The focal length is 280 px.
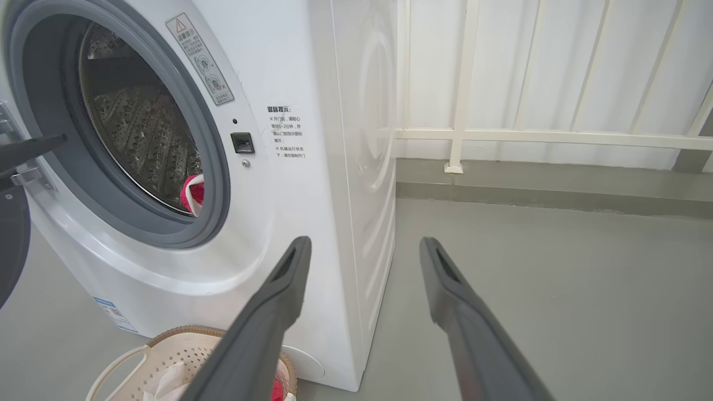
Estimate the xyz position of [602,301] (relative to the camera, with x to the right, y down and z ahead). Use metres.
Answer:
(0.609, 0.196, 0.648)

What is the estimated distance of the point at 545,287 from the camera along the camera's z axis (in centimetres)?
70.0

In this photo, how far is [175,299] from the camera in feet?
1.553

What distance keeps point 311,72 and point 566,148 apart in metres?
1.320

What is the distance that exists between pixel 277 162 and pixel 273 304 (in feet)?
0.697

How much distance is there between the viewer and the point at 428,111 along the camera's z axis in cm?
116.7

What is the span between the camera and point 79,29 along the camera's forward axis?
1.122 feet

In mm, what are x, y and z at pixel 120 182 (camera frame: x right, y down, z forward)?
(-418, -71, 474)

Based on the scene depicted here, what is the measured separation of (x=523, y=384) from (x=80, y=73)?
2.058 ft

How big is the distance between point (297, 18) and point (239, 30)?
0.168 feet

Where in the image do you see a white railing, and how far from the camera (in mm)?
(546, 136), 1036 mm

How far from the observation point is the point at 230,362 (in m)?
0.061

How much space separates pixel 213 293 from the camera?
16.88 inches

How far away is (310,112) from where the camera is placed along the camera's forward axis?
0.234m

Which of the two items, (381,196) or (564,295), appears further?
(564,295)

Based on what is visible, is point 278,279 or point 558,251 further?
point 558,251

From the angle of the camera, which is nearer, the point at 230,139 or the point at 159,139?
the point at 230,139

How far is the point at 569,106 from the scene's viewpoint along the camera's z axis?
1.015m
